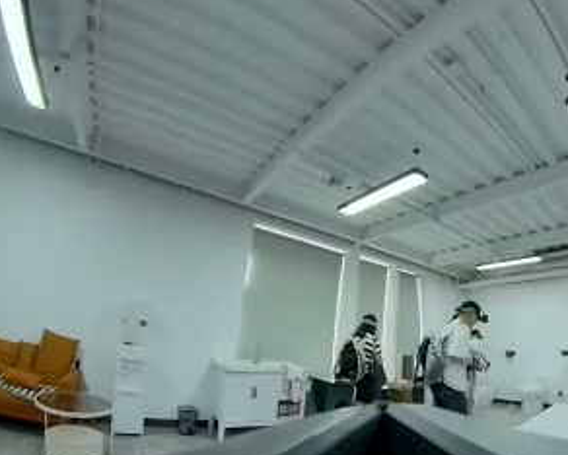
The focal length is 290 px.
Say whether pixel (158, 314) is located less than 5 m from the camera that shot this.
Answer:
yes
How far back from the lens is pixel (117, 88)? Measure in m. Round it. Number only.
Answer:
2.37
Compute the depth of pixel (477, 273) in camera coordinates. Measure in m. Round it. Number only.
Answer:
4.56
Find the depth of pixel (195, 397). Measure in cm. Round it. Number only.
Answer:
299
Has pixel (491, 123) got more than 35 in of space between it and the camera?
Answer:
yes
